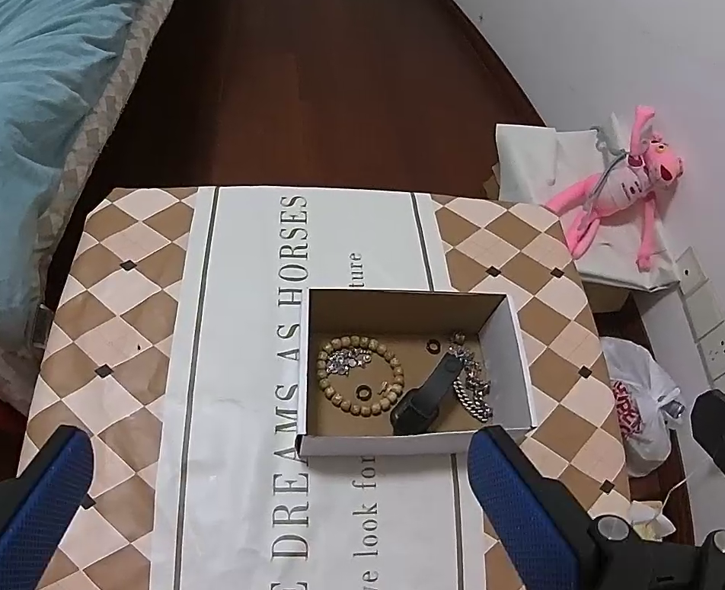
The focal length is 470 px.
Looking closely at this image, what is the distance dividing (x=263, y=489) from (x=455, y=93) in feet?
4.869

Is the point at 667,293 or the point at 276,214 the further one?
the point at 667,293

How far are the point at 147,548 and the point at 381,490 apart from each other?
19.5 centimetres

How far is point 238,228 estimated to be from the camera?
0.482 metres

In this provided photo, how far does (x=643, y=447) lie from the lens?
0.740m

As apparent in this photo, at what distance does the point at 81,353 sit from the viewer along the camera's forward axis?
0.378m

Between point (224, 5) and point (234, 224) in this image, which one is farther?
point (224, 5)

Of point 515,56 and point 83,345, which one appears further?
point 515,56

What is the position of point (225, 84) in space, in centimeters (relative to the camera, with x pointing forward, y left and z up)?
(135.3, 42.1, 68.1)

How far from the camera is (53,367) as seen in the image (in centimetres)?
36.5

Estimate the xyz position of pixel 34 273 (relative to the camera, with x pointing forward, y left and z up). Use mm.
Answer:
(442, 374, 26)

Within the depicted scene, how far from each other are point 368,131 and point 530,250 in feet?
2.957

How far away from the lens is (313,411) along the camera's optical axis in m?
0.387

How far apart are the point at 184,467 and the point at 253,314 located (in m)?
0.156

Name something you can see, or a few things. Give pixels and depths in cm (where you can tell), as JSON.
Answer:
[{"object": "wooden bead bracelet", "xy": [360, 376]}, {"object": "shallow white cardboard box", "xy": [512, 342], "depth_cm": 37.8}, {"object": "checked cloth", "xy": [122, 356], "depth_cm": 38.4}, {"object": "black wristband", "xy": [425, 403], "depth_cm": 35.6}]

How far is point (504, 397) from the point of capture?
15.27 inches

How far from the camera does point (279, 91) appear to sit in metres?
1.359

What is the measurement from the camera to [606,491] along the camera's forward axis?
1.248 ft
